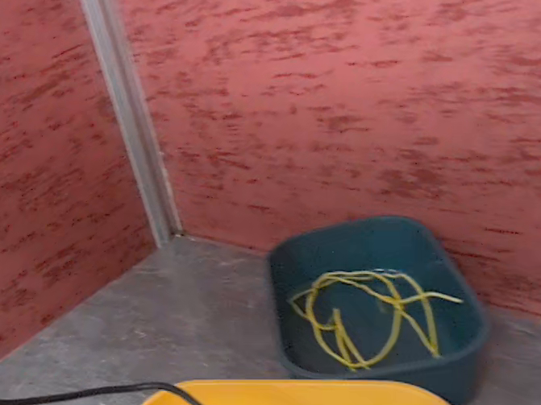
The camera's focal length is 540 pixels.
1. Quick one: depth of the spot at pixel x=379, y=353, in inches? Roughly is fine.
about 21 inches
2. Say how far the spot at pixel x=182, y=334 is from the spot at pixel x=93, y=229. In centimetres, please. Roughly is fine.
about 28 centimetres
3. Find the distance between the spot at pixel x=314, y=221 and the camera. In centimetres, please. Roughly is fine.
about 73 centimetres
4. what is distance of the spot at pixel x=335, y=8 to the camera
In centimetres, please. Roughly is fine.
about 59 centimetres
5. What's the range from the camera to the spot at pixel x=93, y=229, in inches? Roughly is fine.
about 33 inches
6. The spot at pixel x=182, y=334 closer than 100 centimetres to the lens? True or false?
true
